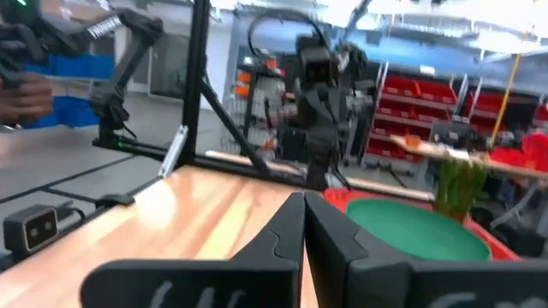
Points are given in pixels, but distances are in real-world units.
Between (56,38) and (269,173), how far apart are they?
586 mm

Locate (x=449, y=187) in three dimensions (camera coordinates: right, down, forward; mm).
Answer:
(381, 72, 603)

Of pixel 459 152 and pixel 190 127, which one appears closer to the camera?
pixel 190 127

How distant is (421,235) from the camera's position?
54.8 cm

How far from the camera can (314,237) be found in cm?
8.5

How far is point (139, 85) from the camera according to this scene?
507.7cm

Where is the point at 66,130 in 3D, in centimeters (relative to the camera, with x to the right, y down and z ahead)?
(-283.3, -33.0, 370.4)

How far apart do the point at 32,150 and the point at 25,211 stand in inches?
134.29

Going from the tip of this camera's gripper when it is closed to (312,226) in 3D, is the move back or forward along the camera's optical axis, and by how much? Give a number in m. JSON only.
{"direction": "back", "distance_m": 0.023}

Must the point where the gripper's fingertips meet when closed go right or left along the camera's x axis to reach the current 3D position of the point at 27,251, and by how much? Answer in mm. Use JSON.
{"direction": "left", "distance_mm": 309}

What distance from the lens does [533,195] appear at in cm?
276.3

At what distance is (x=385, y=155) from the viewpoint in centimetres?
398.8

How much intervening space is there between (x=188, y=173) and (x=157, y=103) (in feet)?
16.376

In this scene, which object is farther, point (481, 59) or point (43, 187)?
point (481, 59)

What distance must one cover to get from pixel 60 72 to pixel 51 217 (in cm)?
346.4

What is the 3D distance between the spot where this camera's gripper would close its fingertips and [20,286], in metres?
0.359

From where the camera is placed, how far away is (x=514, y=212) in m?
2.863

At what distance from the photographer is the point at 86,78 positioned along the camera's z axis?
10.712ft

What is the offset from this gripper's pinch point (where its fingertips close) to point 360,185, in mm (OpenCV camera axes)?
(227, 67, 670)

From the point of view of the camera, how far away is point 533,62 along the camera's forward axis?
3.925 m

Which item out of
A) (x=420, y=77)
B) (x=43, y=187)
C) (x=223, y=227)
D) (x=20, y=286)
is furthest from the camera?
(x=420, y=77)

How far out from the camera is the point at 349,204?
1.881 feet

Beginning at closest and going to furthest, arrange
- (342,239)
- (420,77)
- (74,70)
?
1. (342,239)
2. (74,70)
3. (420,77)

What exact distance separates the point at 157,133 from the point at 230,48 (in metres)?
2.054

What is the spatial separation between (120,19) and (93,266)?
2.333 ft

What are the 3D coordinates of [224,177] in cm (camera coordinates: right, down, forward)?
(-13.1, 5.8, 71.2)
